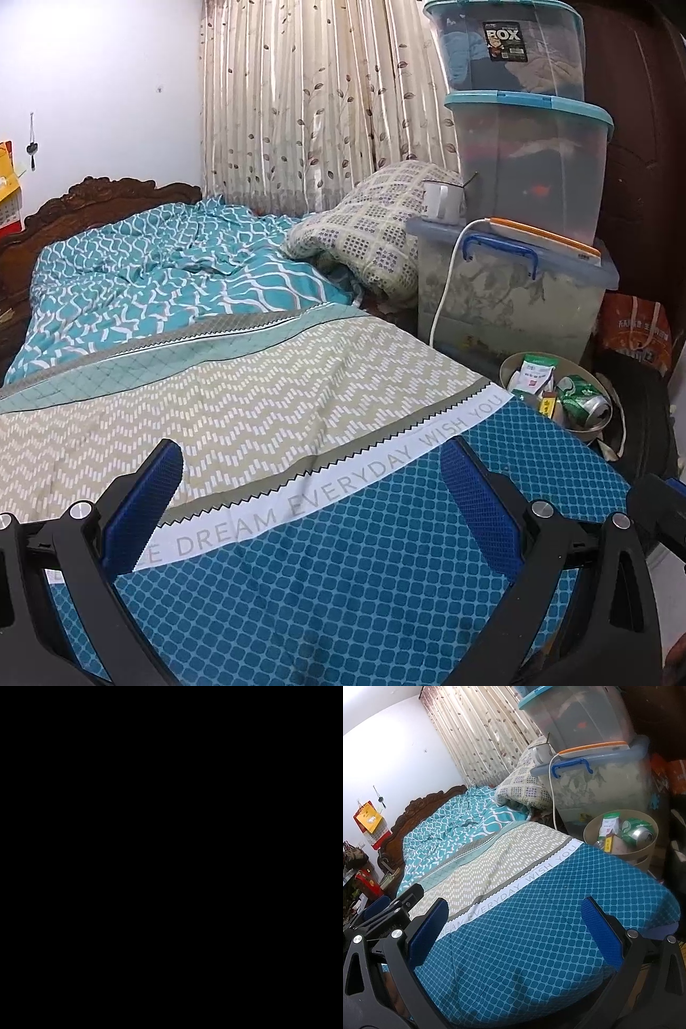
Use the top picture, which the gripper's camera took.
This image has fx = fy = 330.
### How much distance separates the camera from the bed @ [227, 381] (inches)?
18.3in

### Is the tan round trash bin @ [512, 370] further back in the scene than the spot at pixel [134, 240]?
no

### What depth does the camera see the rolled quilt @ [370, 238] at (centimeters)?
75.0cm

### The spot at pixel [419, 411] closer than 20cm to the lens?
no

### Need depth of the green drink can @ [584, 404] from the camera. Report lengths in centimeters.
37.3cm

